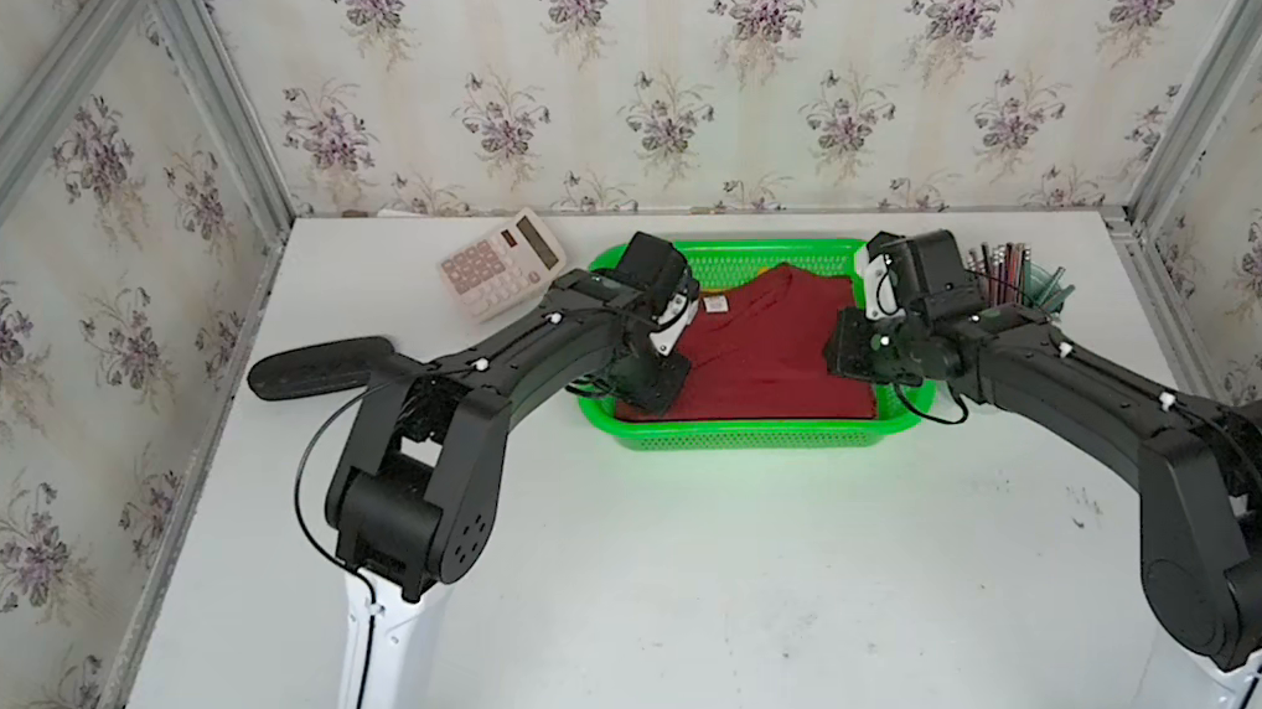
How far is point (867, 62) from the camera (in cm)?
111.5
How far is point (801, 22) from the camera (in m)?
1.08
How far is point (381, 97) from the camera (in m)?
1.14
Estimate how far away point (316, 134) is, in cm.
117.8
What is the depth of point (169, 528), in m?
0.99
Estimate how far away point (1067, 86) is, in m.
1.15
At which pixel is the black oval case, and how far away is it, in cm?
(310, 368), 103.2 cm
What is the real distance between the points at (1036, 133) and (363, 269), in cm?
89.6
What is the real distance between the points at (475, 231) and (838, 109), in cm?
50.7
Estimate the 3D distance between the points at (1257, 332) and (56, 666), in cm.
131.1
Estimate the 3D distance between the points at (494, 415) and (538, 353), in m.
0.10
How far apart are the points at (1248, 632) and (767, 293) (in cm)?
62.0
